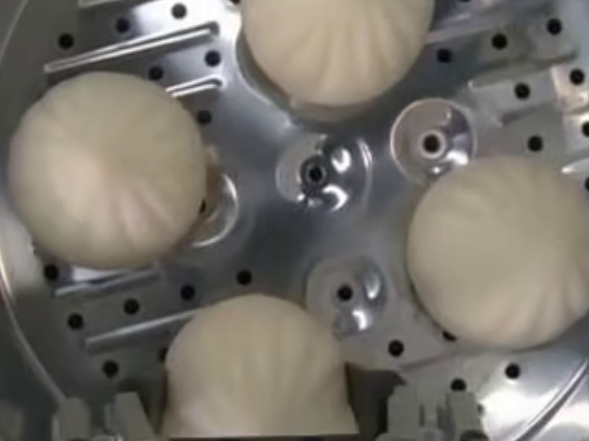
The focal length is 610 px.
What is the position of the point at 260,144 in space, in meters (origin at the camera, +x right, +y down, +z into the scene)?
(-0.015, -0.032, 0.261)

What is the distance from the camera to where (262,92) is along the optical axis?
26.2 cm

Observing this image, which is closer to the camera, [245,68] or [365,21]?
[365,21]

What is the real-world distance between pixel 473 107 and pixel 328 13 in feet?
0.28

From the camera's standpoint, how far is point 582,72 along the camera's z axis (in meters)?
0.27

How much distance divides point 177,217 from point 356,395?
0.305ft

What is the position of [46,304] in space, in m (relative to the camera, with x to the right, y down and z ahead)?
(-0.104, 0.035, 0.244)

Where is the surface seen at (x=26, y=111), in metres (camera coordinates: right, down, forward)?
(-0.111, -0.045, 0.246)

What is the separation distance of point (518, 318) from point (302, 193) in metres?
0.10

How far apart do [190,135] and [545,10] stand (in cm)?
15.9

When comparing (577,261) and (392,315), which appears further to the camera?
(392,315)

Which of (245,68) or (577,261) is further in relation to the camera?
(245,68)

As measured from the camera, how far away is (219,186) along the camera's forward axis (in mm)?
259

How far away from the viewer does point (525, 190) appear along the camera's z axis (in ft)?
0.77

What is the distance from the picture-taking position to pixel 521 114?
268mm

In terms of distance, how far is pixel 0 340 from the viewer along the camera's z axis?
226mm

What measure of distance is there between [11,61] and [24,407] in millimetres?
137

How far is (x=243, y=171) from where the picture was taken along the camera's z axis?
260 millimetres

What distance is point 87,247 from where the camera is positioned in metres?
0.22

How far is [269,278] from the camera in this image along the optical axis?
0.851ft

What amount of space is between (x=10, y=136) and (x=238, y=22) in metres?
0.11
